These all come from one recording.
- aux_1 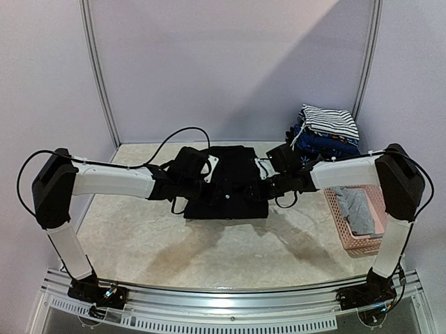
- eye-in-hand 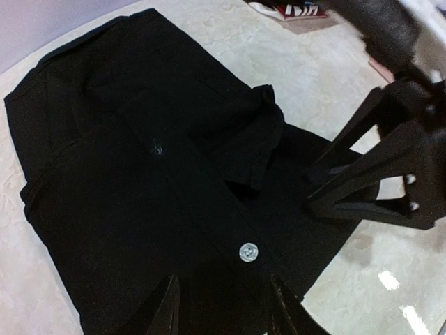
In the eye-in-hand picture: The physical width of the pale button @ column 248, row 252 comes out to 11mm.
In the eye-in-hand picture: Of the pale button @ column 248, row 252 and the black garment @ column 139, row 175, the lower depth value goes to the pale button.
